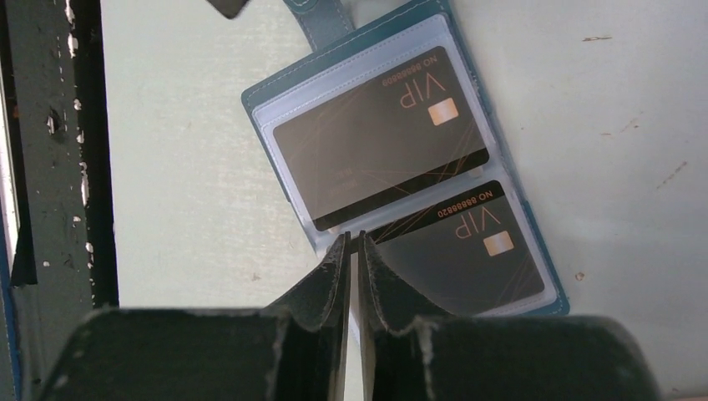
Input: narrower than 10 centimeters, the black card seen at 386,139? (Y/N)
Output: Y
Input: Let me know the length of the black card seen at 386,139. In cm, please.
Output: 8.5 centimeters
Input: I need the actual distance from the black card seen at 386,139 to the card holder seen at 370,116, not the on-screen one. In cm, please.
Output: 1.3 centimeters
